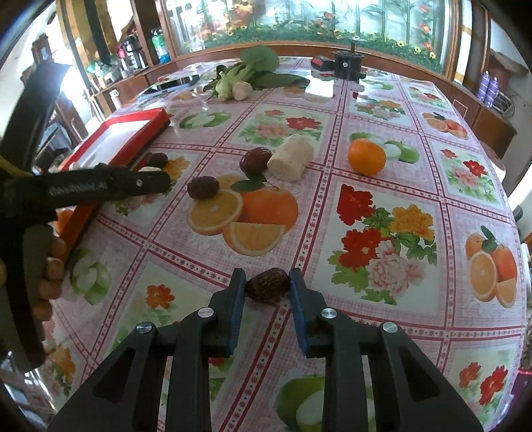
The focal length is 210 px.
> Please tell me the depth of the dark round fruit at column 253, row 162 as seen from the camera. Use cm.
I'd say 16.9 centimetres.
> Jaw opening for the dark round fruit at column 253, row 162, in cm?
Close to 3.0 centimetres.
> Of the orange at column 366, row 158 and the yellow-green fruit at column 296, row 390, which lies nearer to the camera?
The yellow-green fruit is nearer the lens.
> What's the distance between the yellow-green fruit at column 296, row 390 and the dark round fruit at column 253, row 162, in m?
It comes to 0.171 metres.
